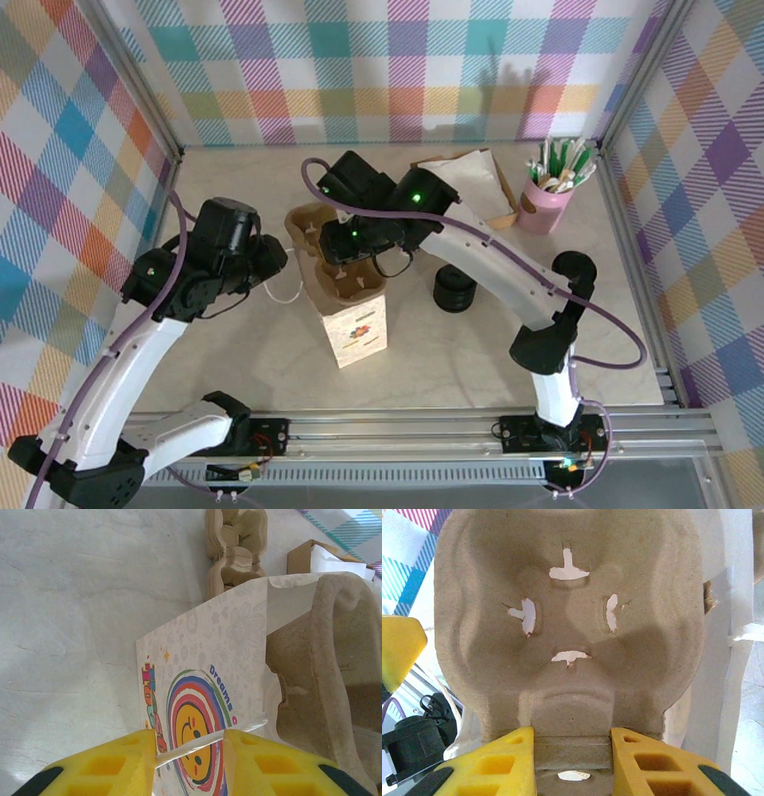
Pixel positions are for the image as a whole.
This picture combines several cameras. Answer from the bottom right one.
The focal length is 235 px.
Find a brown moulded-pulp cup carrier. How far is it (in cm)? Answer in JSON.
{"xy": [567, 610], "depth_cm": 13.2}
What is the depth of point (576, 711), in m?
0.090
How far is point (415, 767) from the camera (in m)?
0.312
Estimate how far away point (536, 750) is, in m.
0.084
